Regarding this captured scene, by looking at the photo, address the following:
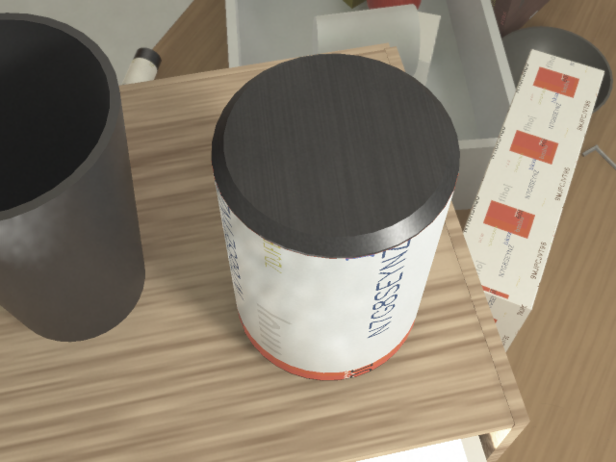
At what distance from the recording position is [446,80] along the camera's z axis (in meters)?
0.995

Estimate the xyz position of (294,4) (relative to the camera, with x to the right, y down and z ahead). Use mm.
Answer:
(-19, -303, 1060)

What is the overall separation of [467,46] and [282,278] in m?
0.803

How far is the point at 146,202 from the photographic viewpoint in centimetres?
35.1

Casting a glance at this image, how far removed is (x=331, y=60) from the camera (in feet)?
0.814

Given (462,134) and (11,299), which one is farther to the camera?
(462,134)

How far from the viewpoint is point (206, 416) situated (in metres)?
0.303

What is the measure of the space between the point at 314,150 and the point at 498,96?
67.9cm

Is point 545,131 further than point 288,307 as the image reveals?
Yes

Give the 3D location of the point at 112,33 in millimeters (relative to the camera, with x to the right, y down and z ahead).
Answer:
(-545, -550, 2208)

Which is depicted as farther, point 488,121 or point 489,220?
point 488,121

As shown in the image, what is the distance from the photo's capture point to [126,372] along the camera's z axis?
0.312m

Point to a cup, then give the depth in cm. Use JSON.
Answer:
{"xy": [87, 218], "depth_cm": 24.1}

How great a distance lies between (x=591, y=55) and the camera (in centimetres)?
97.4

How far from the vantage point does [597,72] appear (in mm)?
596

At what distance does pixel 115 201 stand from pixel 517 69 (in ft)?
2.738

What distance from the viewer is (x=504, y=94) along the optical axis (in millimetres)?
842

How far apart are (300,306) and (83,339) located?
11.2 cm
